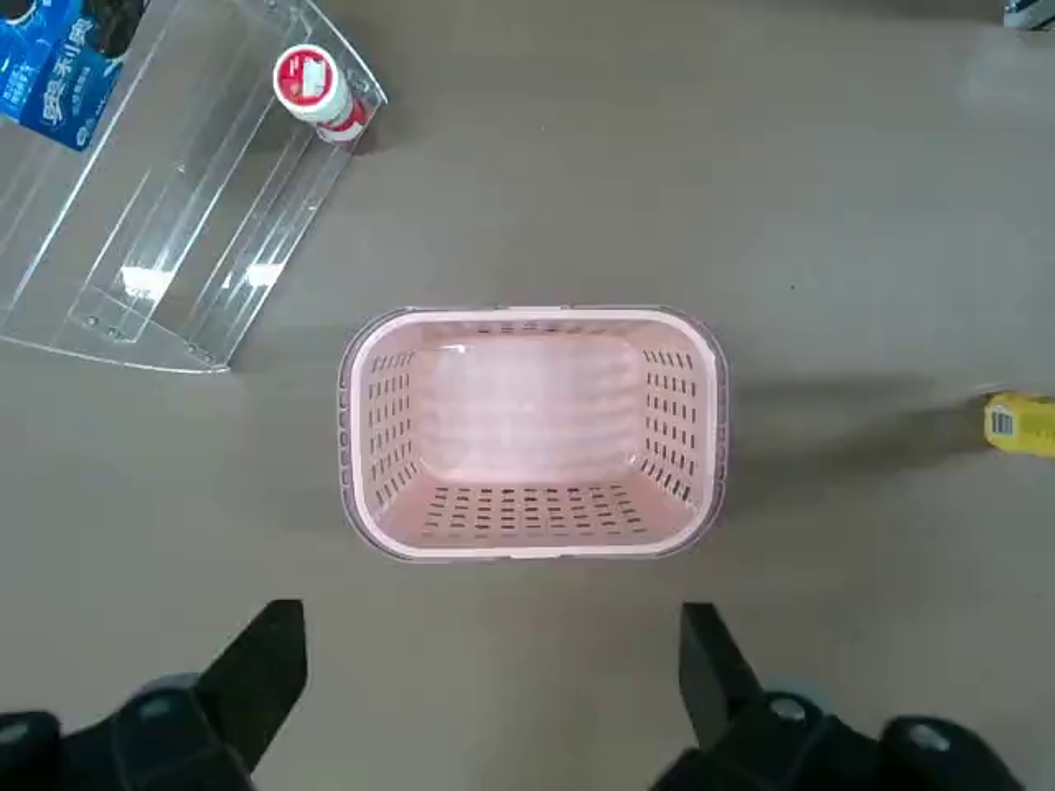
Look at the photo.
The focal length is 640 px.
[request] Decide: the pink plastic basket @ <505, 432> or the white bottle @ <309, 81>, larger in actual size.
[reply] the pink plastic basket
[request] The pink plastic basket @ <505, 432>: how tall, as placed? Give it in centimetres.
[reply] approx. 17.6 cm
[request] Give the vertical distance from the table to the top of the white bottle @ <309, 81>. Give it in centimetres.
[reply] approx. 12.0 cm
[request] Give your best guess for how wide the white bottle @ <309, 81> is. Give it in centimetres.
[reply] approx. 5.1 cm
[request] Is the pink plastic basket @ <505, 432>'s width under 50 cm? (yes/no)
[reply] yes
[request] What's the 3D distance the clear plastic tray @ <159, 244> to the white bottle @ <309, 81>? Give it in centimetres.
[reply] approx. 24.5 cm
